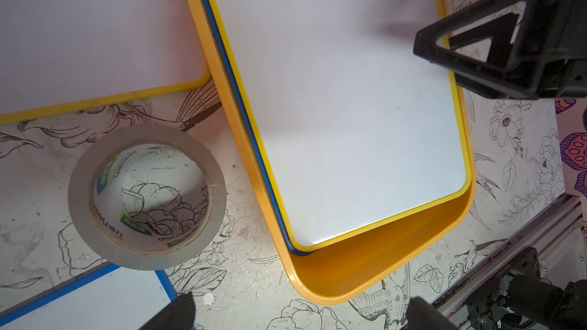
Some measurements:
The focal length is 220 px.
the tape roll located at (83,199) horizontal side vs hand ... left
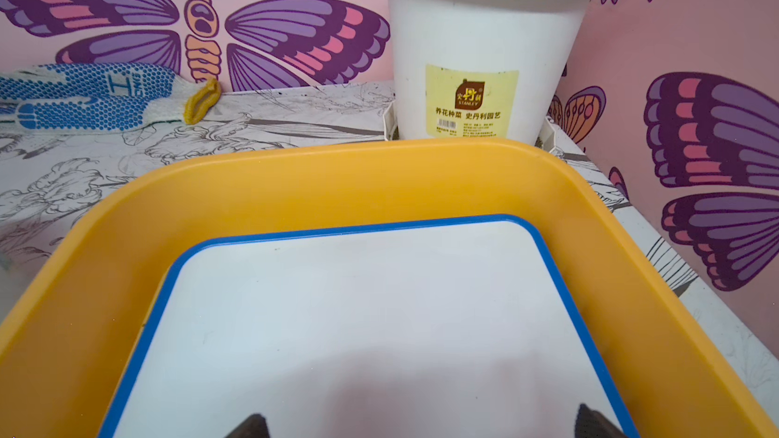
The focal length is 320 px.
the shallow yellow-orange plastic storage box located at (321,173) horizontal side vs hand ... left
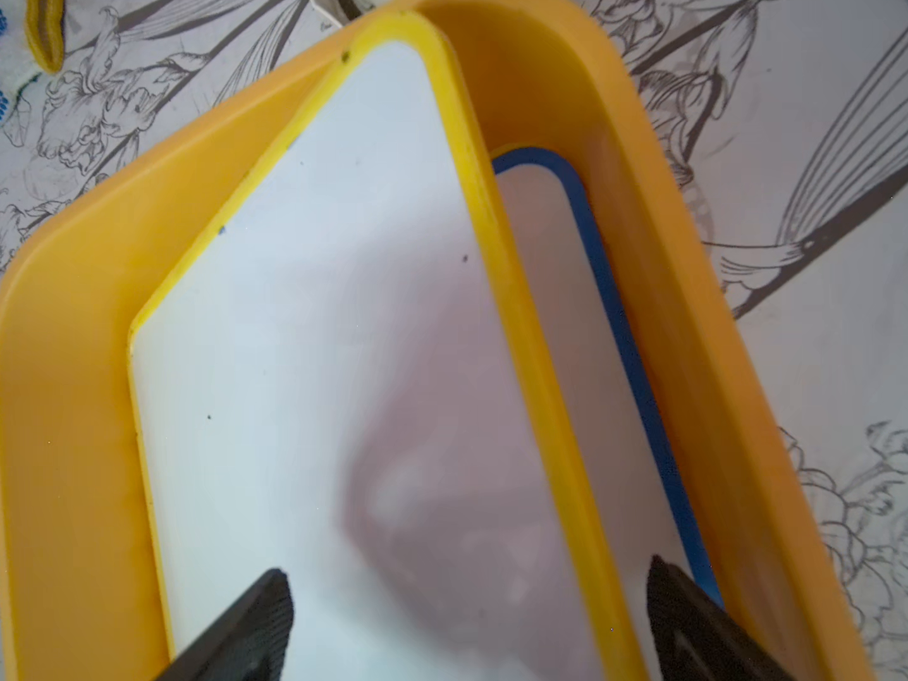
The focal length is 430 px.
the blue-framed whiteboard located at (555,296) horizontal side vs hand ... right
